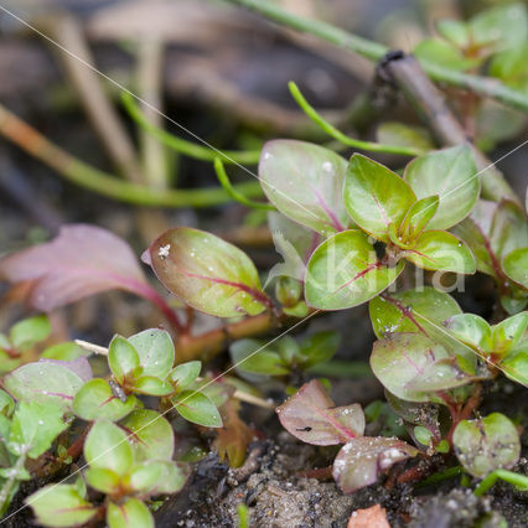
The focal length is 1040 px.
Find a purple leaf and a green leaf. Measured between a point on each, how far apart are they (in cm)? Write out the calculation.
Purple leaf: at (77, 268), depth ≈ 13.5 cm
Green leaf: at (207, 273), depth ≈ 12.3 cm
Difference in the image plane ≈ 1.9 cm
Depth difference = 13.5 - 12.3 = 1.2 cm
Straight-line distance = √(difference in the image plane² + depth difference²) = √(1.9² + 1.2²) = 2.2 cm
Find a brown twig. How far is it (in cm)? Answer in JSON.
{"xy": [441, 119], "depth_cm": 14.0}
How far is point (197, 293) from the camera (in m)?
0.121
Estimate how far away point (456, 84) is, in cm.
14.5
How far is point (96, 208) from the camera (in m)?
0.190
